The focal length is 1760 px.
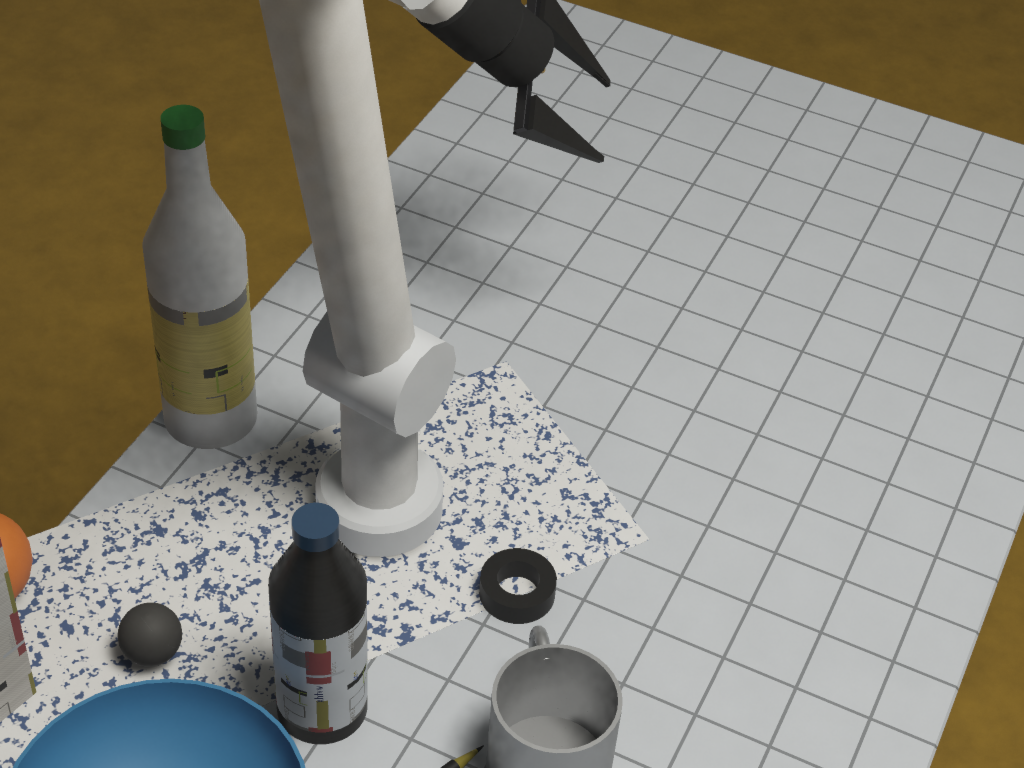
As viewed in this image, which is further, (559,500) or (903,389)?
(903,389)

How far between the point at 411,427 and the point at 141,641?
9.52 inches

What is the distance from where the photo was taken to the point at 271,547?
4.433ft

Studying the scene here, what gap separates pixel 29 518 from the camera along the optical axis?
2.190 meters

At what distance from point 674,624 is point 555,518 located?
0.436 feet

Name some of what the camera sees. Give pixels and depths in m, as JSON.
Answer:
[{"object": "mug", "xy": [553, 709], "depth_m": 1.246}, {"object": "ball", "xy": [149, 634], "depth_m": 1.238}]

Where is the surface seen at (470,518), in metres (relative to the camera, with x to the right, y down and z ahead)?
(-0.033, 0.106, 1.383)

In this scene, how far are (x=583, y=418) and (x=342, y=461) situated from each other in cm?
23.3

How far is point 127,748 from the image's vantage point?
1199mm

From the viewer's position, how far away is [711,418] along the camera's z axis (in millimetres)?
1475

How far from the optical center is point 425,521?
4.400 ft

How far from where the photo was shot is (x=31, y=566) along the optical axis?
1.287 m

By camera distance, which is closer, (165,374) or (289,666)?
(289,666)

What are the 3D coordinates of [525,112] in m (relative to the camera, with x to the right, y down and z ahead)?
(0.010, -0.204, 1.321)

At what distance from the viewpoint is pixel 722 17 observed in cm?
306.9

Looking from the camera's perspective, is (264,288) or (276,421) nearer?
(276,421)

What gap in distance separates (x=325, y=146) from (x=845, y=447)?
599mm

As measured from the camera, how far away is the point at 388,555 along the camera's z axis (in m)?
1.346
